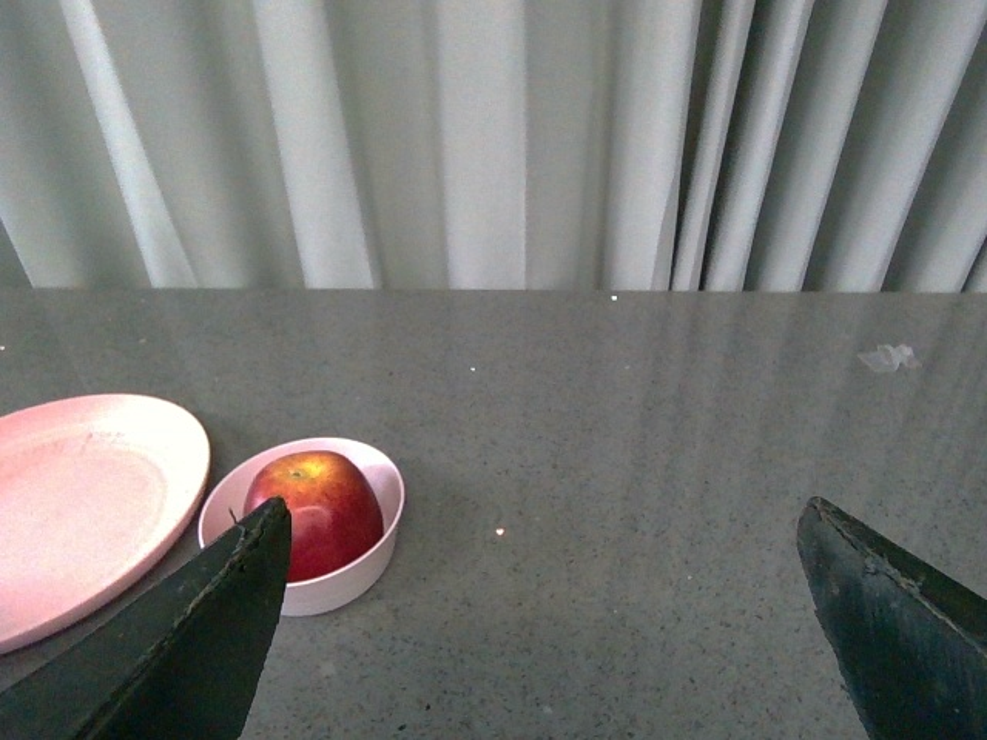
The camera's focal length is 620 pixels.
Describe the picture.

A gripper's two dark fingers reach over a speckled gray surface, with a pink plate and a bowl holding a red and yellow fruit on the left and a pale curtain behind.

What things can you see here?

A pink plate, a small bowl, a piece of red fruit, a dark speckled tabletop, a pale curtain and two dark gripper fingers are in view.

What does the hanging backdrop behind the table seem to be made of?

Pale gray fabric

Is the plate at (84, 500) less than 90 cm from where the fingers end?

Yes

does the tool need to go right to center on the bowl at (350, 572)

No

